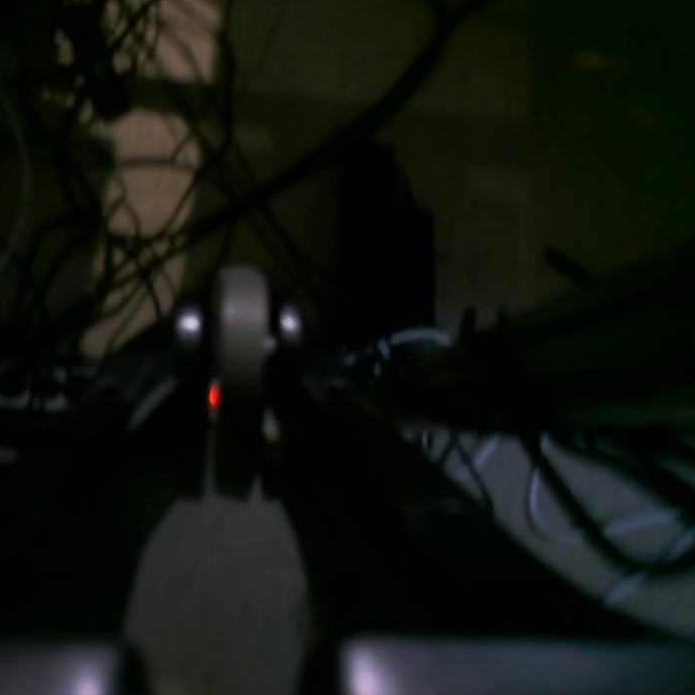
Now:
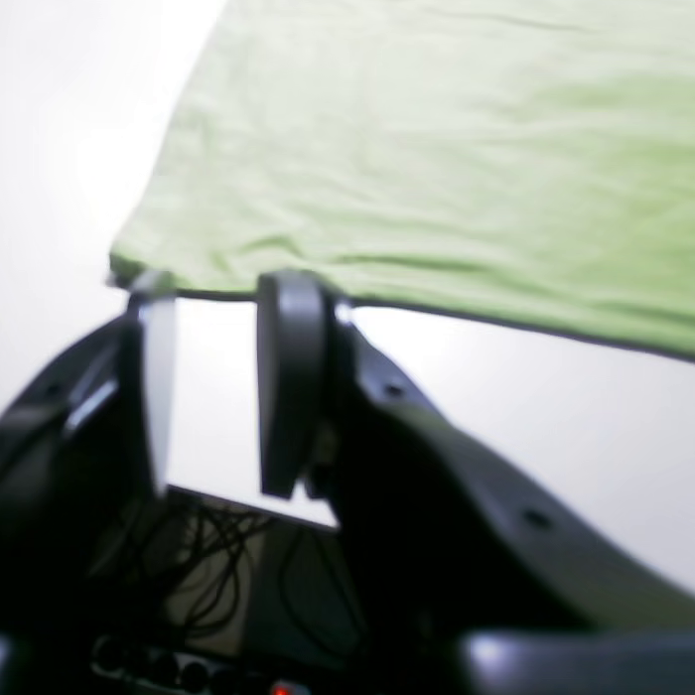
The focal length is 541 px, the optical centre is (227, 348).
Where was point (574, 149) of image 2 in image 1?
out of view
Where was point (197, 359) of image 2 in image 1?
out of view
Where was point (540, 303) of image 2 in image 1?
out of view
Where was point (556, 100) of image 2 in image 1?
out of view
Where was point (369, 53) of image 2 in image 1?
out of view
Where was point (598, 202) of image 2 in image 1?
out of view
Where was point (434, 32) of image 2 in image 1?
out of view
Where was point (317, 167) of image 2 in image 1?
out of view
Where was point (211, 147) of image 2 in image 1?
out of view
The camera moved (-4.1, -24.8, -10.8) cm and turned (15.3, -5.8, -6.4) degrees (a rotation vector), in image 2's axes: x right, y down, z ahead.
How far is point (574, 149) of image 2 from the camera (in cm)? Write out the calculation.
Same point in image 1: out of view, so can't triangulate
Depth by eye: about 26.2 cm
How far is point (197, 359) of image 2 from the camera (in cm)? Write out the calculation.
Same point in image 1: out of view, so can't triangulate
Depth by eye: about 23.2 cm
